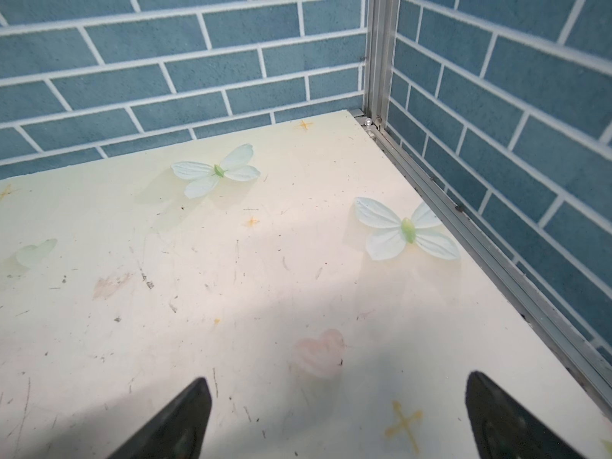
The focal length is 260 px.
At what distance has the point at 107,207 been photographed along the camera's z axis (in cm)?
31.8

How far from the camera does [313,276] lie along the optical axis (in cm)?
22.7

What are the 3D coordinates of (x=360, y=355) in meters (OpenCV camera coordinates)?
(0.040, 0.085, 0.179)

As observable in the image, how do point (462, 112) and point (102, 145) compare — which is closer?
point (462, 112)

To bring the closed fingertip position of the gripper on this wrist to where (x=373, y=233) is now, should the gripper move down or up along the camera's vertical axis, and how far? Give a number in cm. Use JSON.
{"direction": "up", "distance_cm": 5.0}

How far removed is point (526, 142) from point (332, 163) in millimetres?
202

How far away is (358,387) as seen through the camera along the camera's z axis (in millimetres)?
166

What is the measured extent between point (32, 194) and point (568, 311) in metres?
0.591

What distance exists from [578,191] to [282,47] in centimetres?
37.1

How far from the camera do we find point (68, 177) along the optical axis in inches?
14.31

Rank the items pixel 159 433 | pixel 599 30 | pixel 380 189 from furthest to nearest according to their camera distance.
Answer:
pixel 380 189 → pixel 599 30 → pixel 159 433

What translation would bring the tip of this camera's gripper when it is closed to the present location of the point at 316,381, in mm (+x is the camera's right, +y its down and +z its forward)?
(-2, 43, 80)

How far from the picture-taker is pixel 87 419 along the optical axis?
177mm

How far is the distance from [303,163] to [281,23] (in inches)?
6.90

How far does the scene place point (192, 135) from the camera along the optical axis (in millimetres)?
421

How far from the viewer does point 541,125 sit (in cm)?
19.8

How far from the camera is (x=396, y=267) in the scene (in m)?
0.223

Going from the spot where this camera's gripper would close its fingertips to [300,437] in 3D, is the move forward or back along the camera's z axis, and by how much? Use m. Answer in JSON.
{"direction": "forward", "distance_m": 0.061}

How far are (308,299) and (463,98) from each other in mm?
263

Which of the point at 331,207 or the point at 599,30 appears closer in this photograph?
the point at 599,30

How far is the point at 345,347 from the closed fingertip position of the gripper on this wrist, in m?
0.098

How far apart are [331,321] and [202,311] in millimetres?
105

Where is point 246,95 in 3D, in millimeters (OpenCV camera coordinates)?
(-84, -184, 399)

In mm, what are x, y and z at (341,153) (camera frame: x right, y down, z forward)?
(49, -93, 343)

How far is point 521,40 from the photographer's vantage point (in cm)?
19.9

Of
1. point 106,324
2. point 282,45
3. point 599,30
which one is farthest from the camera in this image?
point 282,45

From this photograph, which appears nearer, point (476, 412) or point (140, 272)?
point (476, 412)
